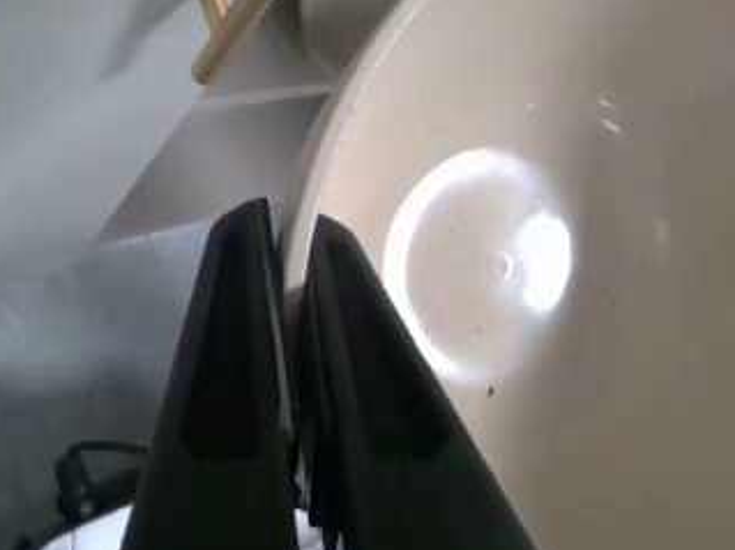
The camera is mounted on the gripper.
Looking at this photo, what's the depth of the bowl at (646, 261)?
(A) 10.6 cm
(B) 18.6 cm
B
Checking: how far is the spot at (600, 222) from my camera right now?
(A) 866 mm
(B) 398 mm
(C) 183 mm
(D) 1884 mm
C
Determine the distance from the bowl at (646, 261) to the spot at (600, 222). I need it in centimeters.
1.4 cm.
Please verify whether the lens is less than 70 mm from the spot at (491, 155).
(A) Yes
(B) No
B
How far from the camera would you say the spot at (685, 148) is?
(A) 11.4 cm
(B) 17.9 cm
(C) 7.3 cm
B
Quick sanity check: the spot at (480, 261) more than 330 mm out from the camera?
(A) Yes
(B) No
B
